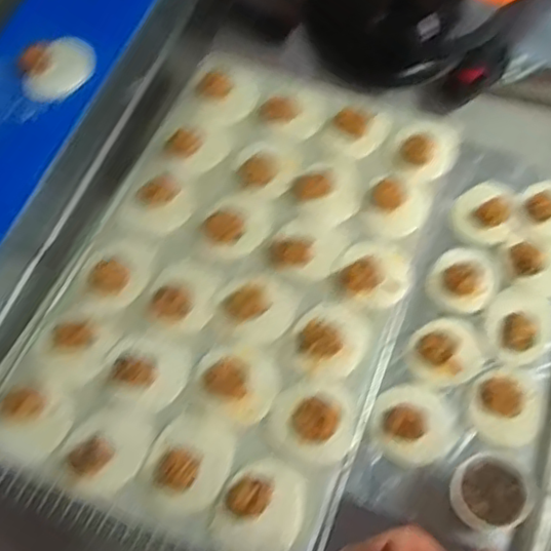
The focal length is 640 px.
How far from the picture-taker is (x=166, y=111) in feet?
3.068

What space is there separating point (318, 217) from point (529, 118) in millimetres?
1184

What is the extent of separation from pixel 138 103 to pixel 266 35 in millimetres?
822

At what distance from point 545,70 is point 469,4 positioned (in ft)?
2.632

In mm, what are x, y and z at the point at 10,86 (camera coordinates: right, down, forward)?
(-383, -276, 954)

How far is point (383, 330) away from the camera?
2.475 ft

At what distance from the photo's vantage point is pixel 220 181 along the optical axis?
2.858 feet

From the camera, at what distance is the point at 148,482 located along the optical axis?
726mm

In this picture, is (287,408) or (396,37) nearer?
(287,408)

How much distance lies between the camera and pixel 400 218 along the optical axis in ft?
2.626

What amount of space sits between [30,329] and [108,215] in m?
0.170

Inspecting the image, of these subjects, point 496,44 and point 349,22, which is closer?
point 349,22

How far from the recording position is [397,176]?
80.4 cm

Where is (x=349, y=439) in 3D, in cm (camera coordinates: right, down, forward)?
(8.2, 17.8, 71.8)

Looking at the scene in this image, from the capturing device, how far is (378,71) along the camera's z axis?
110.3cm

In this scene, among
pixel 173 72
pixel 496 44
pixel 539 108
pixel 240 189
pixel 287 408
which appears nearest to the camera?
pixel 287 408

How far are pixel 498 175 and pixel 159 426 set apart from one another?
0.552 m

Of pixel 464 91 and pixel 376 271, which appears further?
pixel 464 91

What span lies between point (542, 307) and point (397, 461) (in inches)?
9.95

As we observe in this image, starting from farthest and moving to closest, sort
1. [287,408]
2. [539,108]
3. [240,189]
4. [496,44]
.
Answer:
[539,108]
[496,44]
[240,189]
[287,408]

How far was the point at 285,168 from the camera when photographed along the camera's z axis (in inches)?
33.00

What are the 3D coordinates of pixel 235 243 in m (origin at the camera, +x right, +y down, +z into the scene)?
(-0.049, -0.041, 0.812)

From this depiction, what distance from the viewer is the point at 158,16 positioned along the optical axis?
982 mm
